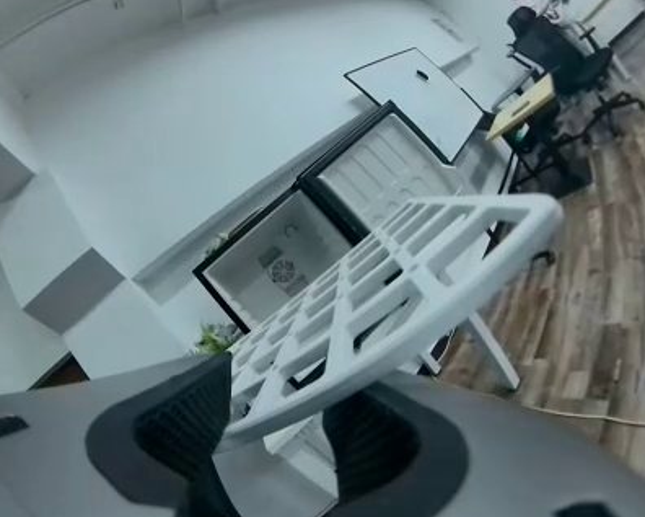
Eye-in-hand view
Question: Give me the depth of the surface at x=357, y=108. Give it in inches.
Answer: 59.3 inches

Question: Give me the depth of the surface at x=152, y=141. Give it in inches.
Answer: 38.7 inches

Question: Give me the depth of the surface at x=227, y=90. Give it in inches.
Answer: 47.4 inches

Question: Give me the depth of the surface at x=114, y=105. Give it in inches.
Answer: 36.9 inches

